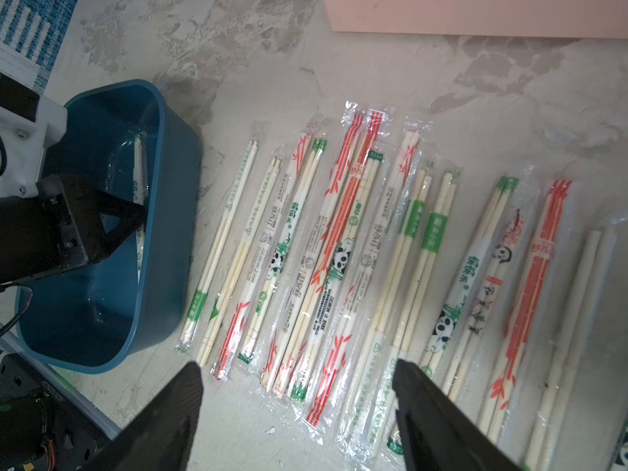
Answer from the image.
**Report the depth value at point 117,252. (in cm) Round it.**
30

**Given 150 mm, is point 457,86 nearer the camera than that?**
no

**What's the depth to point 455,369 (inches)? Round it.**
8

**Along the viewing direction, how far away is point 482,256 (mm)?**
201

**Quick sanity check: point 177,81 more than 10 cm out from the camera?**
yes

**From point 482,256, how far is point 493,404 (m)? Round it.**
0.09

